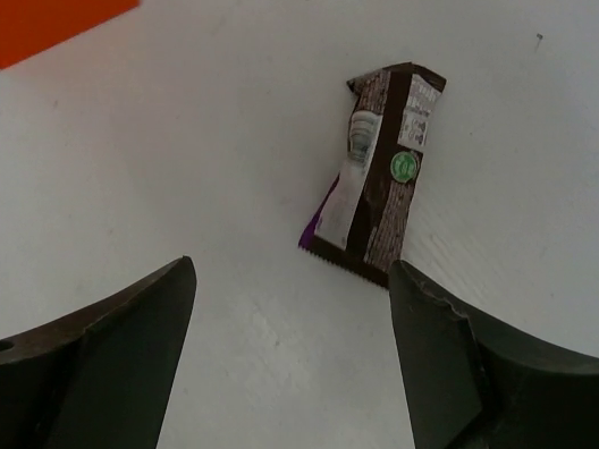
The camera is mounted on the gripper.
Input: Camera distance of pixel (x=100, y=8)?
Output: 28.3 cm
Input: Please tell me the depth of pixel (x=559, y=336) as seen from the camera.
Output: 25.6 cm
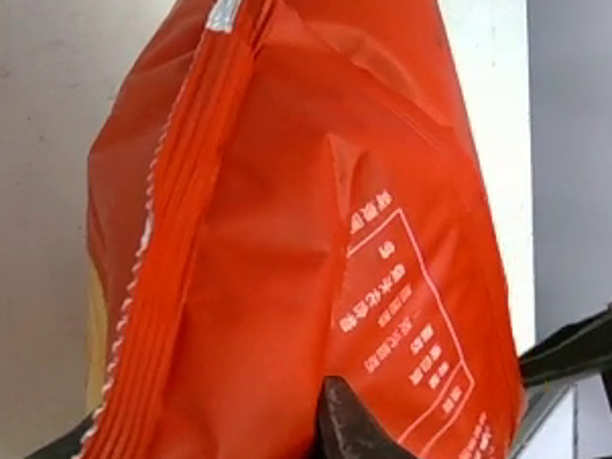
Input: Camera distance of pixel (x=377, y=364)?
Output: 14.3 cm
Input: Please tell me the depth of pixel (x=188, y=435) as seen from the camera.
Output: 9.6 cm
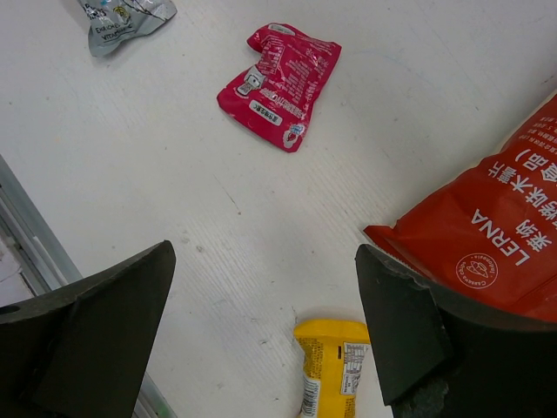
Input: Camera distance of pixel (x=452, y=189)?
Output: 24.8 cm
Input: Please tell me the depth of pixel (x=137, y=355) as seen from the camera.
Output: 11.3 cm
